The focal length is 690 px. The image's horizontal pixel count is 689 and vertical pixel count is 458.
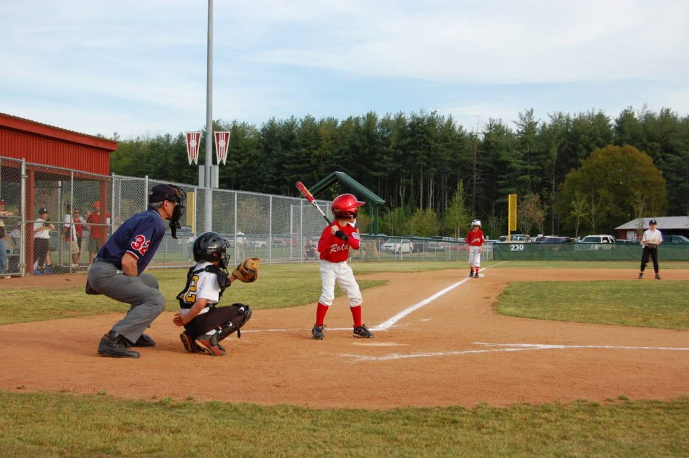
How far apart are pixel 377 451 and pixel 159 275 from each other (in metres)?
16.0

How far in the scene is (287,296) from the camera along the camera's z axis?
13.5 m

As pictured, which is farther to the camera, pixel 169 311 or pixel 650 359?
pixel 169 311

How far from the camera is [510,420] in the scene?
4242 mm

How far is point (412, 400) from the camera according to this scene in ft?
15.7

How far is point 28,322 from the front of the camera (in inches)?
349

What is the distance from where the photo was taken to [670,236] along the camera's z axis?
5803 cm

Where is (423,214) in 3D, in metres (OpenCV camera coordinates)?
(7.90, -1.48, 68.62)

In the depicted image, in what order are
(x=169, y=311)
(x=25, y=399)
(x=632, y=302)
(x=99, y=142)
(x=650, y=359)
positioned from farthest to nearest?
(x=99, y=142)
(x=632, y=302)
(x=169, y=311)
(x=650, y=359)
(x=25, y=399)

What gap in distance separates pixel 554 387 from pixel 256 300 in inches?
312

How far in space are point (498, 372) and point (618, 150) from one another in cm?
7275

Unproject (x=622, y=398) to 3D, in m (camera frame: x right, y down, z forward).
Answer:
(1.97, 1.20, 4.88)

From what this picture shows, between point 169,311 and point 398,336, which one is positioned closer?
point 398,336

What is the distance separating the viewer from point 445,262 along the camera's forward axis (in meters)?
36.2

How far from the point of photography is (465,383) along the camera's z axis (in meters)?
5.33

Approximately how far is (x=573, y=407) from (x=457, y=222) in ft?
206

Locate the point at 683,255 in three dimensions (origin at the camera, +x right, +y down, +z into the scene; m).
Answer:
(19.58, 1.55, 39.62)

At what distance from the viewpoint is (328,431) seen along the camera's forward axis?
156 inches

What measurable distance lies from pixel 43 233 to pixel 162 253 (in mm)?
6456

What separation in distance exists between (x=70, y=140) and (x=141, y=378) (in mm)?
19704

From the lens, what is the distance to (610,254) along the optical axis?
4050 centimetres

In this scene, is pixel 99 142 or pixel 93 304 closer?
pixel 93 304

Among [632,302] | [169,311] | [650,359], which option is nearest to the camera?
[650,359]
